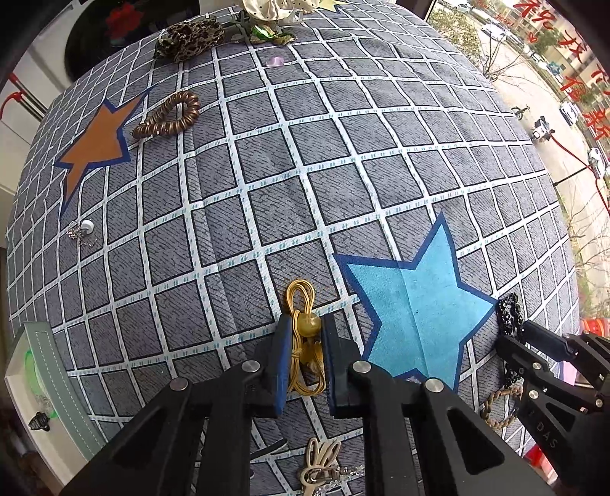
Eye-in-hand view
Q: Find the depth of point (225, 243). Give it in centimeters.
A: about 13.8 centimeters
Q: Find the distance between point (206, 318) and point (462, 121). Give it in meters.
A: about 0.280 meters
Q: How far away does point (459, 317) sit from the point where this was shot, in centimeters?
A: about 13.9 centimeters
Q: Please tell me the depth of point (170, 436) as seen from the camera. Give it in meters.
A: about 0.043 meters
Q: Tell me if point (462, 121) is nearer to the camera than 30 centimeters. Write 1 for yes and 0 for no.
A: 1
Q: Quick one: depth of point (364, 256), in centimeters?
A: about 14.2 centimeters
